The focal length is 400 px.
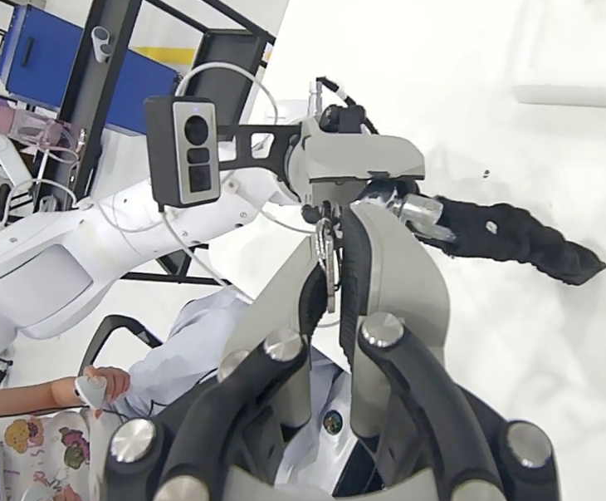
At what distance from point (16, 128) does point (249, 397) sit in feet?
4.101

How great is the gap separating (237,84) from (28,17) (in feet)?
4.654

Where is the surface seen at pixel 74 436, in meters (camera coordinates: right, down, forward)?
(-0.486, 0.394, 0.885)

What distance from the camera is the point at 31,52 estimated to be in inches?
75.79

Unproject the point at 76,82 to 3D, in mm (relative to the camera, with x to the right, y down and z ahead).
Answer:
(-665, -490, 1191)

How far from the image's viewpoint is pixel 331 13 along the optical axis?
2.037ft

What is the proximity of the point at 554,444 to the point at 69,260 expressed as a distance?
0.517 metres

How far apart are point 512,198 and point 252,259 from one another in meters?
0.430

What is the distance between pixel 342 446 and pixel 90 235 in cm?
63.9

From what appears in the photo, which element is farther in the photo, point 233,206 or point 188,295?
point 188,295

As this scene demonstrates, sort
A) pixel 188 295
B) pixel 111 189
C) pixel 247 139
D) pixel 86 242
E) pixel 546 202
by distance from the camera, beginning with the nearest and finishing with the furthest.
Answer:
pixel 247 139, pixel 546 202, pixel 86 242, pixel 188 295, pixel 111 189

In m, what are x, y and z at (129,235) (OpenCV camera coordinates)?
(-0.177, -0.015, 0.421)

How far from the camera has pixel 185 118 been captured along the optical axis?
0.247 metres

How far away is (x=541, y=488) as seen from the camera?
60mm

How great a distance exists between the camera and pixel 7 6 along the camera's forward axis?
13.098 feet

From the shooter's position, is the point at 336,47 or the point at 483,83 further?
the point at 336,47

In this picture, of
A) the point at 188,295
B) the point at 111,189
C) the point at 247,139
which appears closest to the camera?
the point at 247,139

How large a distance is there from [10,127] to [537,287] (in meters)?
1.224

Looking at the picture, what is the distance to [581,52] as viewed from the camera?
1.089 feet

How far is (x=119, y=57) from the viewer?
94.5 cm

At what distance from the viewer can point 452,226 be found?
7.32 inches

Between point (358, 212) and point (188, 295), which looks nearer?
point (358, 212)

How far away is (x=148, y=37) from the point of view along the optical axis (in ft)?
8.377
